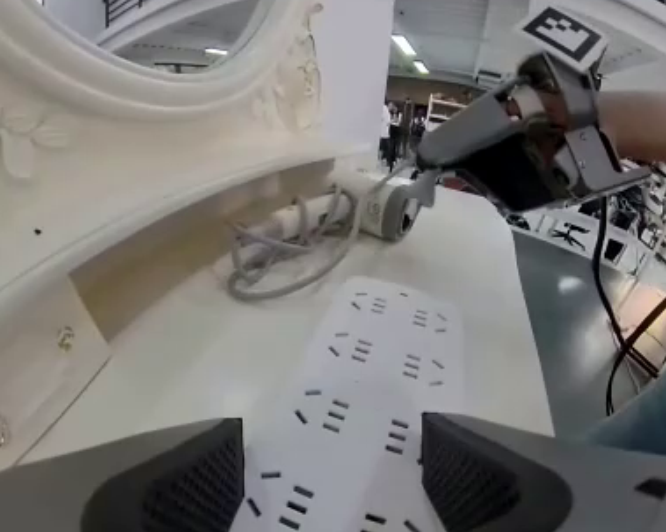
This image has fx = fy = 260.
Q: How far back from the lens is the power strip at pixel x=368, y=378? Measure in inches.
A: Maybe 4.4 in.
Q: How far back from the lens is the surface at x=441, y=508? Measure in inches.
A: Maybe 2.5 in.
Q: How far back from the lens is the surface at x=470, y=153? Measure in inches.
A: Maybe 7.6 in.
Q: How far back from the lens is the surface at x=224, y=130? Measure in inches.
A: Maybe 12.6 in.
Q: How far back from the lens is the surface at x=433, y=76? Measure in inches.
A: Maybe 164.2 in.
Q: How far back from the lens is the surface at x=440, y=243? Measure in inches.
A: Maybe 13.3 in.
